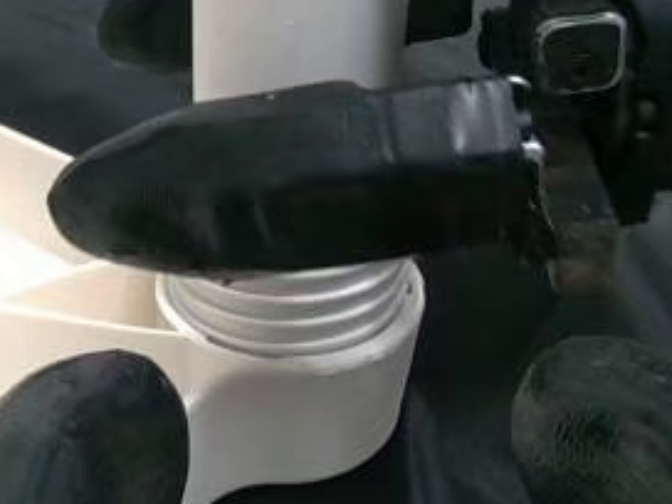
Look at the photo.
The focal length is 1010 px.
distance from the point at 549,107 to the socket seen at 292,379 (cm) = 6.9
camera depth of the socket seen at 292,379 (cm) = 18.5
range to the point at 549,107 (cm) = 14.9
the point at 376,487 z distance from camera (cm) = 21.0
larger camera distance the point at 270,25 or the point at 638,502 = point at 270,25
the point at 297,473 depth (from camera) (cm) = 20.4
